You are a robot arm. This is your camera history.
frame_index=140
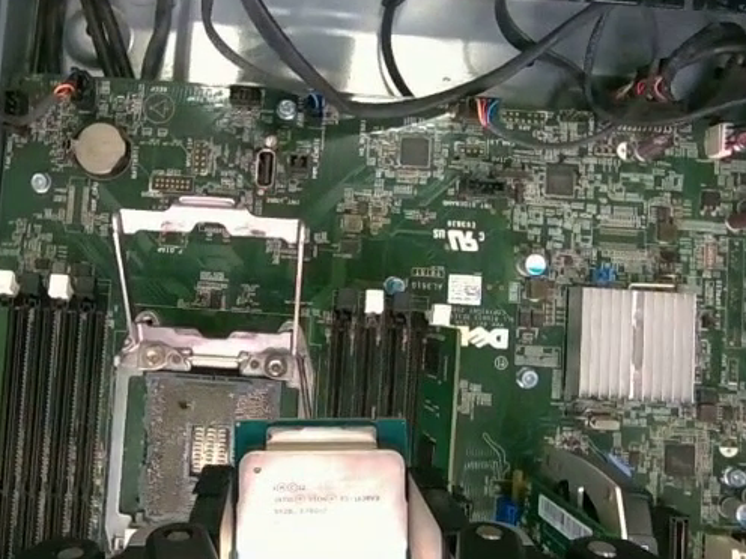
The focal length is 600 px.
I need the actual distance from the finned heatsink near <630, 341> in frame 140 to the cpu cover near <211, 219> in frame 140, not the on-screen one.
Roughly 6.4 inches in a straight line.

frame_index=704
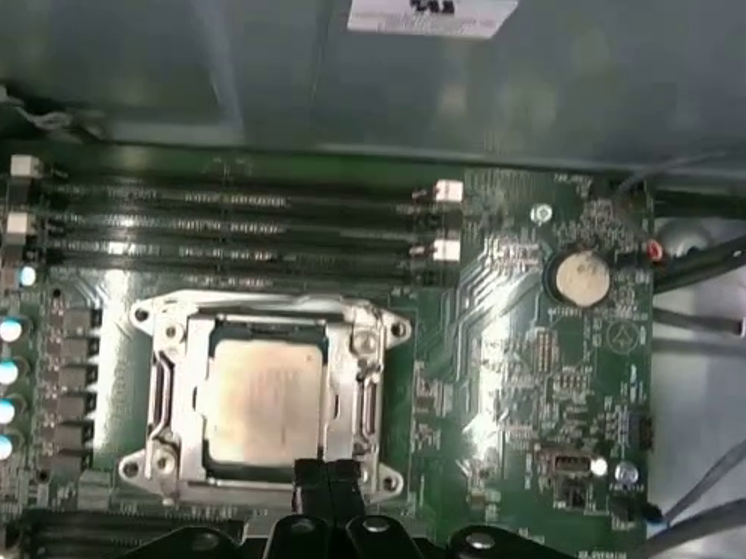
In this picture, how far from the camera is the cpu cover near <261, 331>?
Roughly 8.4 inches from the viewpoint.

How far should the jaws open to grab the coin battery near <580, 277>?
I'd say 0.9 inches.

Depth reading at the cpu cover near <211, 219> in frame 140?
It's about 9.1 inches away.

